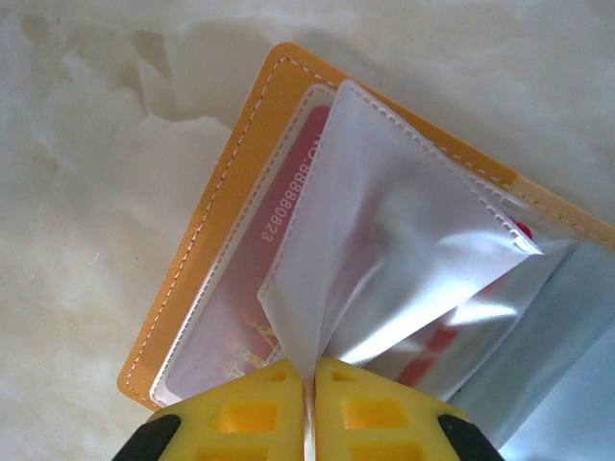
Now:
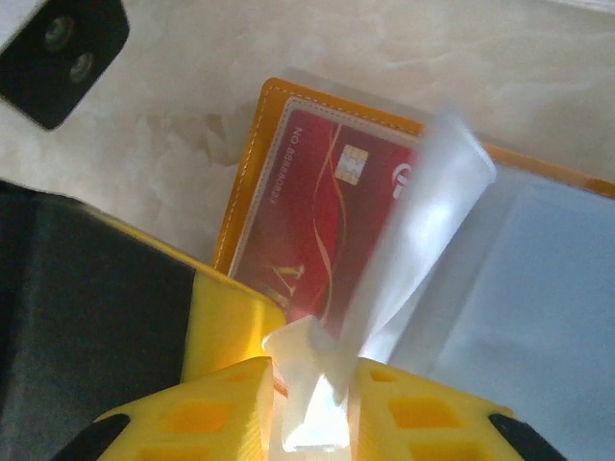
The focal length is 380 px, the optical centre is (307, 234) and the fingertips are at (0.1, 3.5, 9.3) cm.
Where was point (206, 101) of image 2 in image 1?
[135, 8]
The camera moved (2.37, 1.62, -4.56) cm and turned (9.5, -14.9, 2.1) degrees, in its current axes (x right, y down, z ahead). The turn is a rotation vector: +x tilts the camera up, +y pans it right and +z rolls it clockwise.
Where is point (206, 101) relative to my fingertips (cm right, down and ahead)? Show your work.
In image 1: (135, 8)
Lens distortion: small
Without the rotation = (135, 8) rotated by (-9.5, 14.9, -2.1) degrees = (246, 103)
Parallax in x = 246 - 206 = 40 px
Pixels from centre = 246 - 307 = -61 px
Depth = (focal length × move right - pixels from centre × move ahead) / parallax = (380 × 2.37 - (-61) × (-4.56)) / 40 = (900.6 - 278.16) / 40 = 622.44 / 40 = 15.6 cm
Right of the camera = (x - centre x) × depth / focal length = (206 - 307) × 15.6 / 380 = -4.1 cm
Down from the camera = (y - centre y) × depth / focal length = (101 - 234) × 15.6 / 380 = -5.5 cm
From the fingertips = (right, down, depth) - fingertips = (-4.1, -5.5, 15.6) - (0.1, 3.5, 9.3) = (-4.2, -9.0, 6.3) cm
If I closed now, would that point be between the fingertips? no
